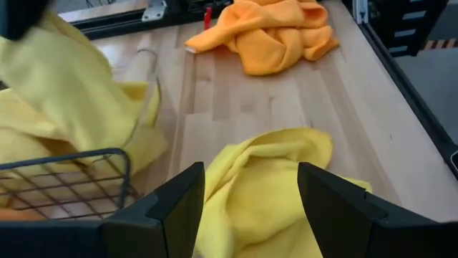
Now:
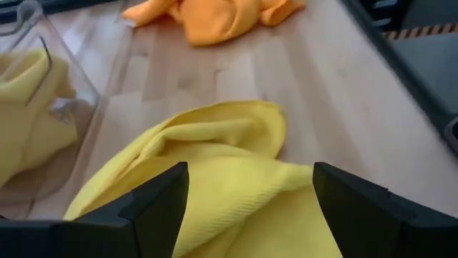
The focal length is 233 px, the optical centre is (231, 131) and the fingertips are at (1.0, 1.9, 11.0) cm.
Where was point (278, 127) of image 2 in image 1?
[326, 149]
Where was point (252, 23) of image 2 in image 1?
[297, 58]
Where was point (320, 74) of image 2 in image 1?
[354, 107]
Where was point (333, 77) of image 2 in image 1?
[364, 109]
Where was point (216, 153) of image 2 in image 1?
[284, 166]
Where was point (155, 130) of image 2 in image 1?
[240, 147]
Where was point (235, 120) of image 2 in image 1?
[295, 142]
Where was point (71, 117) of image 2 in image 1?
[162, 132]
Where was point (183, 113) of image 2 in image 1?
[260, 136]
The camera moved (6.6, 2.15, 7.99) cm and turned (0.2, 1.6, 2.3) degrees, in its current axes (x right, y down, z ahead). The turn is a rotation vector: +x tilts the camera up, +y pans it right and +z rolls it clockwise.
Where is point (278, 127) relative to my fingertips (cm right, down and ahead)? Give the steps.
Same point in image 1: (326, 149)
Lens distortion: small
With the camera's turn undone = (326, 149) rotated by (-0.2, -1.6, -2.3) degrees = (319, 146)
Parallax in x = 319 - 278 = 41 px
Pixels from centre = 319 - 231 = 88 px
Depth = (focal length · move right - pixels from centre · move ahead) / parallax = (233 · 6.6 - 88 · 7.99) / 41 = (1537.8 - 703.12) / 41 = 834.68 / 41 = 20.4 cm
Right of the camera = (x - centre x) · depth / focal length = (278 - 231) · 20.4 / 233 = 4.1 cm
Down from the camera = (y - centre y) · depth / focal length = (127 - 131) · 20.4 / 233 = -0.4 cm
From the fingertips = (right, down, depth) - fingertips = (4.1, -0.4, 20.4) - (1.0, 1.9, 11.0) = (3.1, -2.3, 9.4) cm
Between the fingers? no
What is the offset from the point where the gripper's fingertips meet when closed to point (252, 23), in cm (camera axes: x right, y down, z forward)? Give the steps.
Same point in image 1: (297, 58)
Lens distortion: small
With the camera's turn undone = (297, 58) rotated by (-0.2, -1.6, -2.3) degrees = (287, 57)
Parallax in x = 287 - 252 = 35 px
Pixels from centre = 287 - 231 = 56 px
Depth = (focal length · move right - pixels from centre · move ahead) / parallax = (233 · 6.6 - 56 · 7.99) / 35 = (1537.8 - 447.44) / 35 = 1090.36 / 35 = 31.2 cm
Right of the camera = (x - centre x) · depth / focal length = (252 - 231) · 31.2 / 233 = 2.8 cm
Down from the camera = (y - centre y) · depth / focal length = (23 - 131) · 31.2 / 233 = -14.5 cm
From the fingertips = (right, down, depth) - fingertips = (2.8, -14.5, 31.2) - (1.0, 1.9, 11.0) = (1.8, -16.4, 20.2) cm
Between the fingers? no
